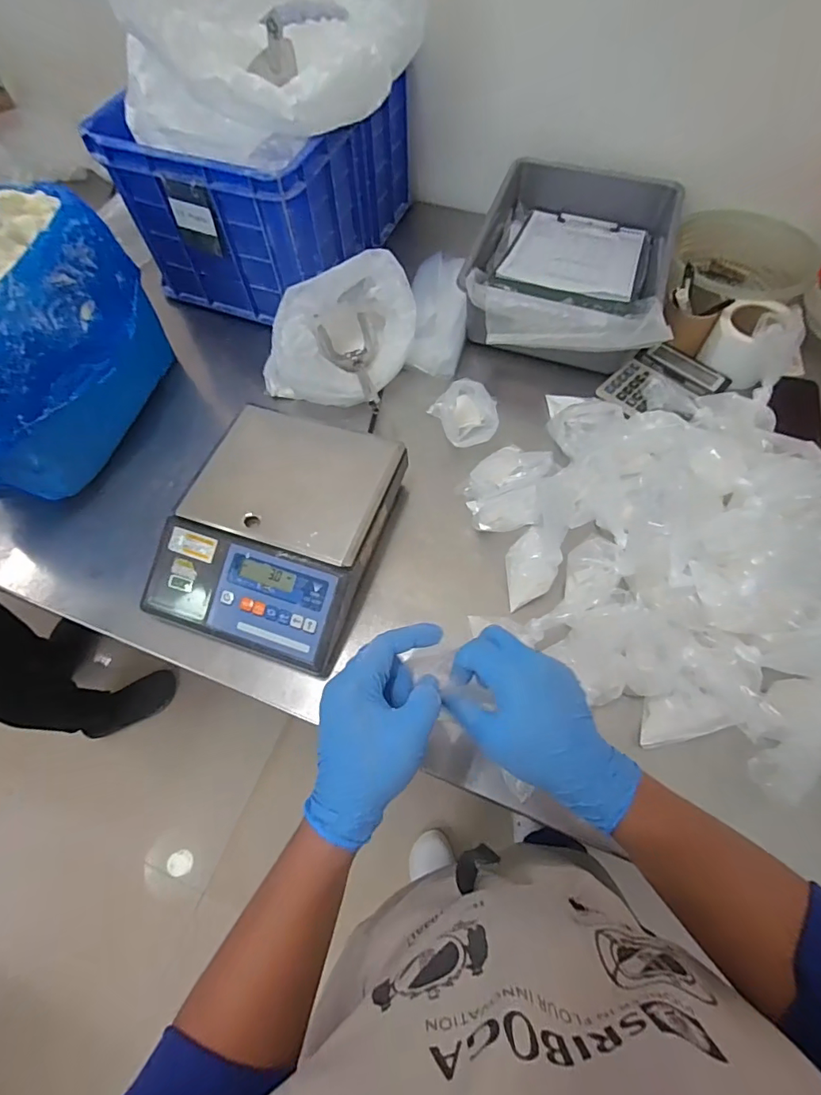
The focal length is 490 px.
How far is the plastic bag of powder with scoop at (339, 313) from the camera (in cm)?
77.4
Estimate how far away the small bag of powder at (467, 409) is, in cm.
74.6
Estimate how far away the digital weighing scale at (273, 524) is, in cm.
65.4
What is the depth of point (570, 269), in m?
0.839
